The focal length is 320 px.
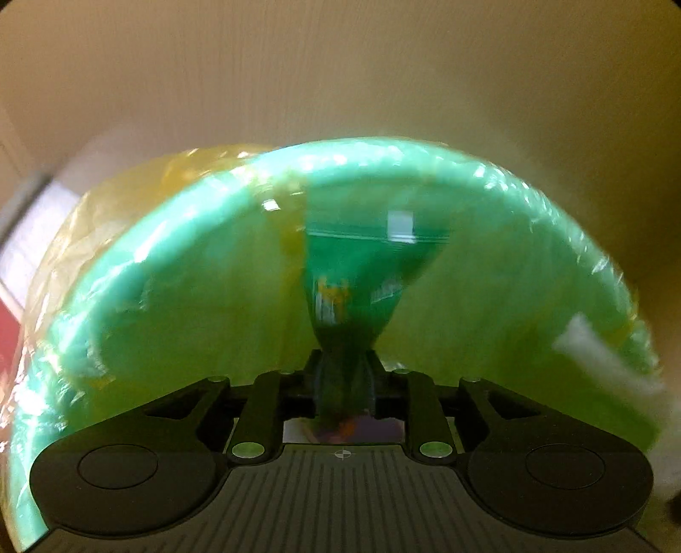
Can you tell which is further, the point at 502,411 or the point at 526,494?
the point at 502,411

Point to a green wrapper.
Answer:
[362, 272]

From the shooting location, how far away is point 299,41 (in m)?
0.12

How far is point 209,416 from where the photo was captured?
7.2 centimetres

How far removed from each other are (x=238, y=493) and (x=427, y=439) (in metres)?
0.04

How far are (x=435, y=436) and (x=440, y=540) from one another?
0.03 meters

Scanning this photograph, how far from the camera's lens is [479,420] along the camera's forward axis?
0.07m

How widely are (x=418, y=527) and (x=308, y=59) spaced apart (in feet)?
0.58

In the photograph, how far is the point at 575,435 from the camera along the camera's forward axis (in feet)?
0.18

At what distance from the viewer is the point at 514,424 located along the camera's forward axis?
6.3cm

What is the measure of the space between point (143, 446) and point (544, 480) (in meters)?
0.08

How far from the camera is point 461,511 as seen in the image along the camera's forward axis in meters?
0.04

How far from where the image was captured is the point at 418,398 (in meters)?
0.08

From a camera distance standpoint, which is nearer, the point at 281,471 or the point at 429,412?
the point at 281,471

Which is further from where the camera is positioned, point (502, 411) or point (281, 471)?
point (502, 411)

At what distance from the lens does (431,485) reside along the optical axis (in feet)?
0.16

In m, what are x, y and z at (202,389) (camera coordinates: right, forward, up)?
(-0.041, 0.084, -0.032)

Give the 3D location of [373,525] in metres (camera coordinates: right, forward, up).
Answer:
(0.005, 0.041, -0.040)
